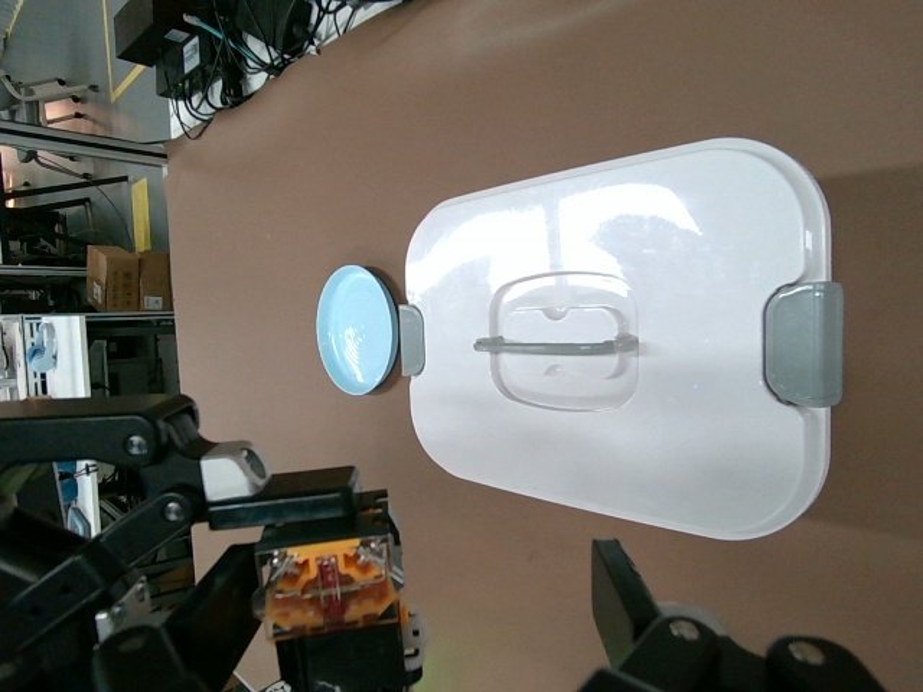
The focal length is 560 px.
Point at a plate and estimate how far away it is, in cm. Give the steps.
Pixel: (356, 313)
Endpoints: (356, 265), (356, 394)
Size in pixels = 394 - 265 = 129 px
Real size ≈ 18.3 cm
Depth = focal length * real size / size in pixels = 560 * 18.3 / 129 = 79.4 cm
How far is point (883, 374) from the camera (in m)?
0.393
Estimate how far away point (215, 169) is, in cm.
111.5
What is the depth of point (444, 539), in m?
0.725
